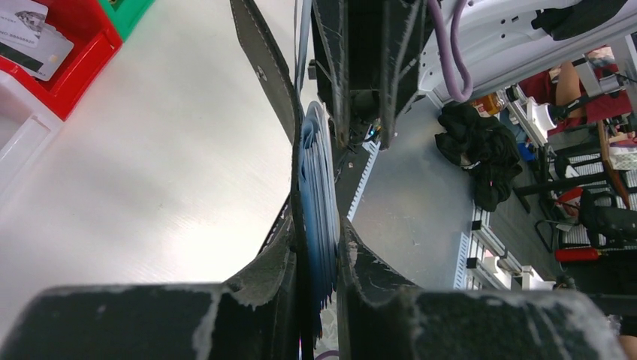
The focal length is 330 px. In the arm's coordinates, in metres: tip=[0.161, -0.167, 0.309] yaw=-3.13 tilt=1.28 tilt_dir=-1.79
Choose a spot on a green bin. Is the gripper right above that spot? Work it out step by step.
Green bin: at (127, 14)
Spot straight below the gripper: (165, 262)
Error right in the image ≈ -0.092 m
Error up in the image ≈ 0.280 m
Image right, in the arm's axes = (cos(yaw), sin(yaw)) = (cos(-3.13), sin(-3.13)) = (-1.000, -0.012)
Image up, in the arm's axes = (-sin(yaw), cos(yaw)) = (0.012, -1.000)
Move = error right * image right + error up * image up = -0.092 * (-1.000, -0.012) + 0.280 * (0.012, -1.000) = (0.095, -0.279) m
Goal = tip + move = (0.161, -0.167) + (0.095, -0.279) = (0.256, -0.446) m
Distance to move = sqrt(0.095^2 + (-0.279)^2) = 0.295 m
Lined up (within 0.02 m)? 0.295 >= 0.02, so no
